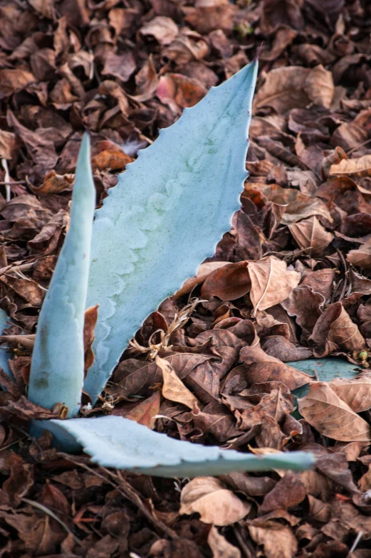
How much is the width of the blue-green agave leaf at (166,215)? approximately 90 mm
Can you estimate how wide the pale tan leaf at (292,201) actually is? approximately 35 mm
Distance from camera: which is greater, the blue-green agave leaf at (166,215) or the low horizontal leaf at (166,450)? the blue-green agave leaf
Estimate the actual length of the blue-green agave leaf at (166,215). approximately 280 mm
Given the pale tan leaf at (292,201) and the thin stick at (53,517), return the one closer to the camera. the thin stick
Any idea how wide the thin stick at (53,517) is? approximately 3 mm
